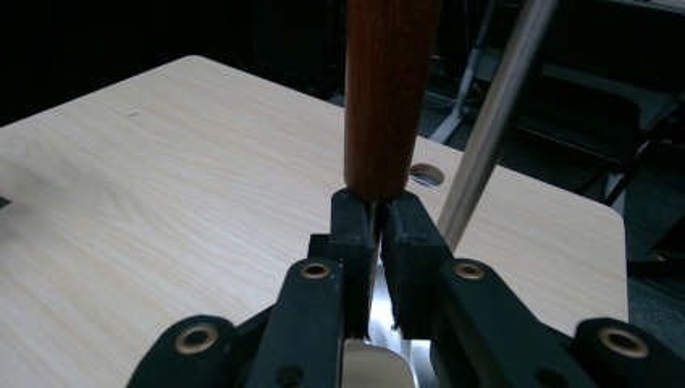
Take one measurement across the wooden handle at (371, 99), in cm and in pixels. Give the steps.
Physical size: about 1.7 cm
Opposite edges: (345, 99), (420, 101)
Size in the image = sqrt((420 - 345)^2 + (101 - 99)^2) = 75 px
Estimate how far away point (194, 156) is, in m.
0.484
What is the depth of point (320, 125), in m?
0.563
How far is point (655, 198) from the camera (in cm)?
143.4
